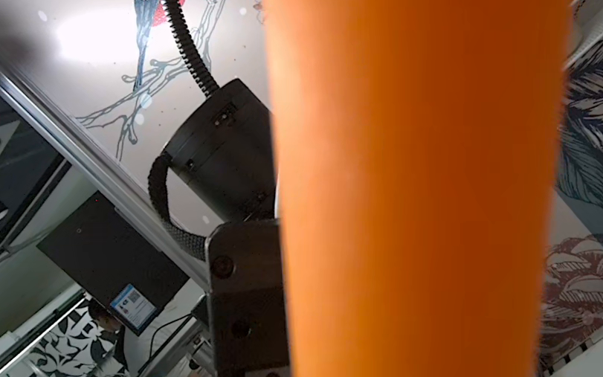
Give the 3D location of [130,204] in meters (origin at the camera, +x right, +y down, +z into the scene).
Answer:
(-0.258, 0.021, 0.831)

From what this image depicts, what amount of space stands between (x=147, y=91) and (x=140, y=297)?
382 mm

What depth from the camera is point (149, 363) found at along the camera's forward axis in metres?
1.02

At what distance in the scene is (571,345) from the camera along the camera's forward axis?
0.75m

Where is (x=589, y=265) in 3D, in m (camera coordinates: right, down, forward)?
(0.437, 0.108, 0.707)

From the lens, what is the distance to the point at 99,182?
2.705 feet

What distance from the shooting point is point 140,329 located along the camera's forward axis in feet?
3.21

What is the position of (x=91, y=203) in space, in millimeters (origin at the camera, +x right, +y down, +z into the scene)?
(-371, 21, 977)

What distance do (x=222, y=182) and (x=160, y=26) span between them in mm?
578

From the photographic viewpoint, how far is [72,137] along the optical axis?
2.708ft

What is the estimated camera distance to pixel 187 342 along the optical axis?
1032 mm

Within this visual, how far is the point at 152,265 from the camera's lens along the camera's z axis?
1.00 m

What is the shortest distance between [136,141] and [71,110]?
0.11m

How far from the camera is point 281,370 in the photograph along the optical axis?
0.565ft

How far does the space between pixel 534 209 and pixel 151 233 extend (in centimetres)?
82.2

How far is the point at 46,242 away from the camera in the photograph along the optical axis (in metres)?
0.94

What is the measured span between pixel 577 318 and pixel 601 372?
0.13 meters
